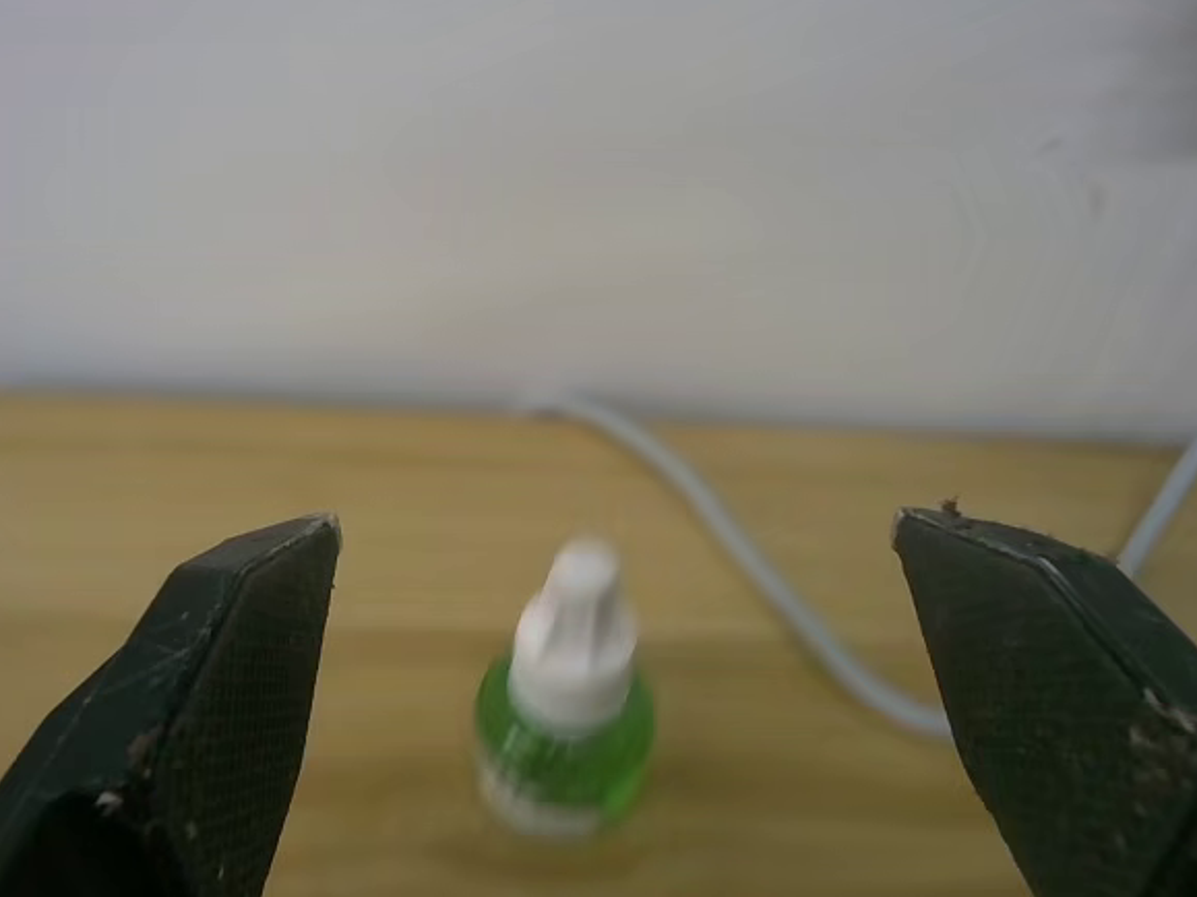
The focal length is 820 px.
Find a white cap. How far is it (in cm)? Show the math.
Position in the image: (569, 676)
Opposite edges: (568, 731), (579, 541)
Span in pixels = √((579 - 568)² + (731 - 541)²) = 190 px
Physical span ≈ 4.1 cm
Distance from the camera = focal length · physical span / span in pixels = 820 · 4.1 / 190 = 17.7 cm
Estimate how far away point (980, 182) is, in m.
0.265
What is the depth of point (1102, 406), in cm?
32.4
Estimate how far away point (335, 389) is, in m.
0.320
